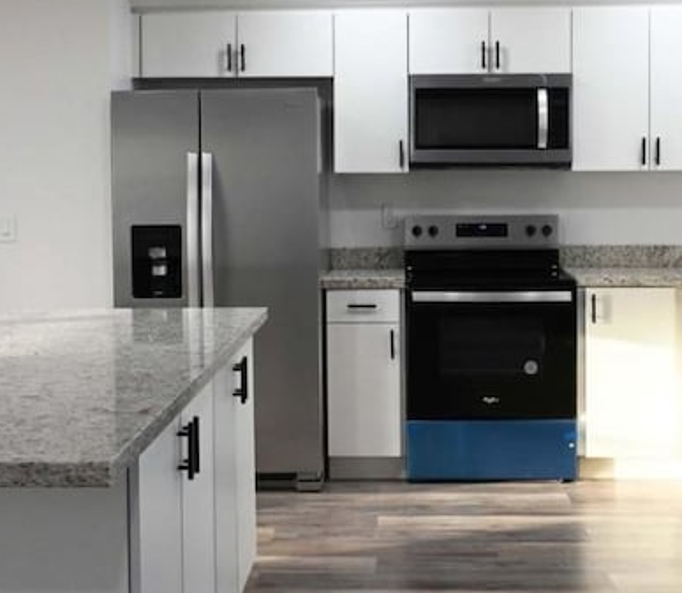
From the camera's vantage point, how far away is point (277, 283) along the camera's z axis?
4855 millimetres

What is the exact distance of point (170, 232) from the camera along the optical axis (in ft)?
15.8

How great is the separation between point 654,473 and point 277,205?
200cm

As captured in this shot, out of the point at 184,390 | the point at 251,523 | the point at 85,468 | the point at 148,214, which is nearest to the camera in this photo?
the point at 85,468

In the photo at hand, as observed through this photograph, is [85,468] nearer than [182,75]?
Yes

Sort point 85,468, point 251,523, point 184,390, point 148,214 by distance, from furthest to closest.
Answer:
1. point 148,214
2. point 251,523
3. point 184,390
4. point 85,468

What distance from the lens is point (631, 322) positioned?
4.94 metres

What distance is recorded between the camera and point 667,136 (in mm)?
5127

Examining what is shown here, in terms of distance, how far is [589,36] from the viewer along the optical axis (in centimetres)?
509

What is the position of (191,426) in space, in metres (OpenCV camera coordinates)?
(-0.32, 0.28, 2.52)

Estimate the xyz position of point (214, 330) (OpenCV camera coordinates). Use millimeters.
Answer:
(-352, 94, 3232)

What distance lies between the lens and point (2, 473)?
5.78 ft

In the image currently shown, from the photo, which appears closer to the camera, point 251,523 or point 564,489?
point 251,523

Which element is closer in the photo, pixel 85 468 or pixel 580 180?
pixel 85 468

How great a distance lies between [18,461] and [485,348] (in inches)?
133

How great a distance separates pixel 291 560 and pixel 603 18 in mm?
2706

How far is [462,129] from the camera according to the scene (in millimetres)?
5106

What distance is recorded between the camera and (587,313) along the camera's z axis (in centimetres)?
496

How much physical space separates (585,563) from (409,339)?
133 cm

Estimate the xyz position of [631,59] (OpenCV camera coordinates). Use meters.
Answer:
(1.28, -1.05, 5.09)

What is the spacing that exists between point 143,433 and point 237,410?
4.58 feet

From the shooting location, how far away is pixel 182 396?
2.32m

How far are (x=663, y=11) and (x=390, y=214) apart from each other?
1.54 metres
